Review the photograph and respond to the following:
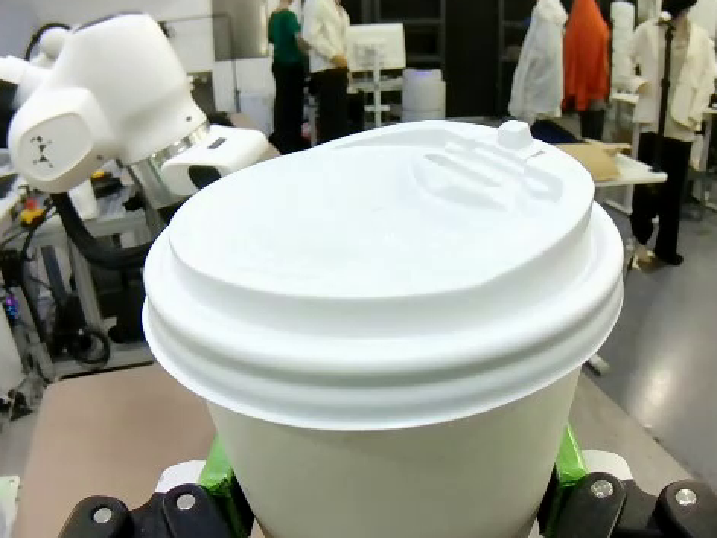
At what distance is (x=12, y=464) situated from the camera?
1.918m

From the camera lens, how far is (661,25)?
250.2 cm

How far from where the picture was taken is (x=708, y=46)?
2.437 meters

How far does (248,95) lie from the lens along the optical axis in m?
5.862

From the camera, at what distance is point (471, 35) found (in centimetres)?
653.6

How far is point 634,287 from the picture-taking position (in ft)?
9.416

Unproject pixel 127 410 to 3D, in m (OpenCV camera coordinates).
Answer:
(-0.350, 0.213, 0.772)

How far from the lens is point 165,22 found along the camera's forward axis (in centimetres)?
547.2

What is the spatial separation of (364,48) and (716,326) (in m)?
3.639

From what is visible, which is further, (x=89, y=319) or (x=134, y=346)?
(x=134, y=346)

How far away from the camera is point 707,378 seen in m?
2.100

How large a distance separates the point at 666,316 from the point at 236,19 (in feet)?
17.280

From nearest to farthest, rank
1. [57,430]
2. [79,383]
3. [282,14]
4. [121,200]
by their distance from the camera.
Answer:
1. [57,430]
2. [79,383]
3. [121,200]
4. [282,14]

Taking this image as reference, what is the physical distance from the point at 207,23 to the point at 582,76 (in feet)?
13.082

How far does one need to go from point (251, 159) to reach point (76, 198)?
175.0cm

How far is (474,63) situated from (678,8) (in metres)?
4.435

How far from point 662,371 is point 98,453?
2272mm

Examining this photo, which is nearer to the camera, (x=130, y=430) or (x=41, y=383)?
(x=130, y=430)

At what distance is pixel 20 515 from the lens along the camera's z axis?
0.574 metres

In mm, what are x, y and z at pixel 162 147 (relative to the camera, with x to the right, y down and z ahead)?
(-168, -104, 448)

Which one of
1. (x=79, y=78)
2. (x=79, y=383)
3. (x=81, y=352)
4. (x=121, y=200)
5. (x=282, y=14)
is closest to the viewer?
(x=79, y=78)

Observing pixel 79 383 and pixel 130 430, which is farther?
pixel 79 383

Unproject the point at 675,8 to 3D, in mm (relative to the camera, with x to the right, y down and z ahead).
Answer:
(1714, -1422, 2445)
